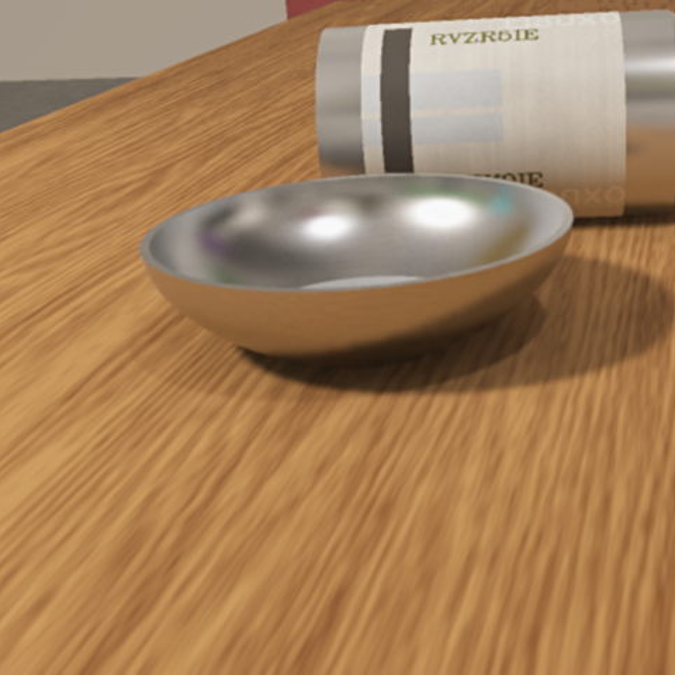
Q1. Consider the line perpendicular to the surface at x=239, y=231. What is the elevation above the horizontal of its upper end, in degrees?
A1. 31

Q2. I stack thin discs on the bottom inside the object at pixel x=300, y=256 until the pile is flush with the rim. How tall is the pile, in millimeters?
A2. 25

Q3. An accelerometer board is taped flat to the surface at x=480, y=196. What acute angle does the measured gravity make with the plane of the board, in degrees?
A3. 17

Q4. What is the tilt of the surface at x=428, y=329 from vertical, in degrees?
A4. 42

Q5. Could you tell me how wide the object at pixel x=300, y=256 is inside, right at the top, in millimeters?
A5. 109

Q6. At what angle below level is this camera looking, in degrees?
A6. 20

